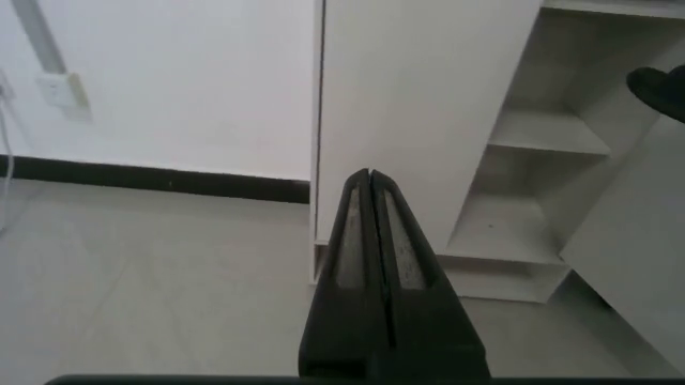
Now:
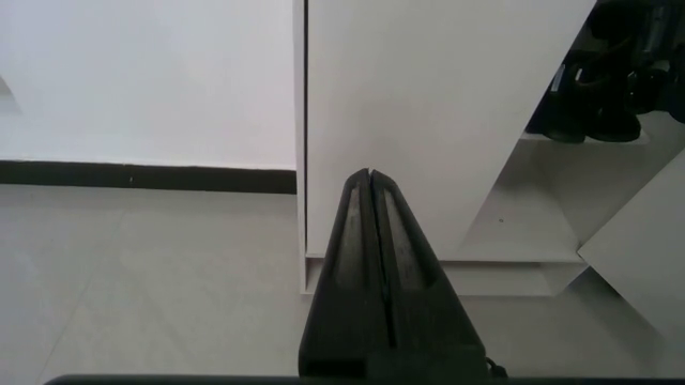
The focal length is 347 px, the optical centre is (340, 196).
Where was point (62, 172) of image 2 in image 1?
[115, 174]
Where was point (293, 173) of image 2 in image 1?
[308, 182]
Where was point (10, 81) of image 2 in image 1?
[90, 96]
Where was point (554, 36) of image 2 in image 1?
[505, 59]
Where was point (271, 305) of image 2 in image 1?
[282, 293]
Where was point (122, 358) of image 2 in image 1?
[151, 327]
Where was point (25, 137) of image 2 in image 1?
[91, 142]
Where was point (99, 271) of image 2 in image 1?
[137, 255]
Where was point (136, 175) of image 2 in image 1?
[175, 180]
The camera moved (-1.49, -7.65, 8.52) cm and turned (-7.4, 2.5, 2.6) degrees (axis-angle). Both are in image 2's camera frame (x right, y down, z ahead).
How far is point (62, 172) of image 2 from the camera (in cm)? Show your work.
Match in image 1: (115, 174)
Lens distortion: small
Without the rotation = (115, 174) rotated by (7.4, -2.5, -2.6) degrees = (87, 138)
Disparity in y = 138 − 172 = -34 px
Pixels from centre = 138 − 196 = -58 px
Depth = (focal length × move down − pixels from centre × move ahead) ÷ disparity = (347 × (-7.65) − (-58) × 8.52) ÷ (-34) = (-2654.55 − (-494.16)) ÷ (-34) = -2160.39 ÷ (-34) = 63.5 cm
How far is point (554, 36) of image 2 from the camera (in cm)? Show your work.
Match in image 1: (505, 59)
Lens distortion: small
Without the rotation = (505, 59) rotated by (7.4, -2.5, -2.6) degrees = (489, 0)
Disparity in x = 489 − 554 = -65 px
Pixels from centre = 489 − 340 = 149 px
Depth = (focal length × move right − pixels from centre × move ahead) ÷ disparity = (347 × (-1.49) − 149 × 8.52) ÷ (-65) = (-517.03 − 1269.48) ÷ (-65) = -1786.51 ÷ (-65) = 27.5 cm
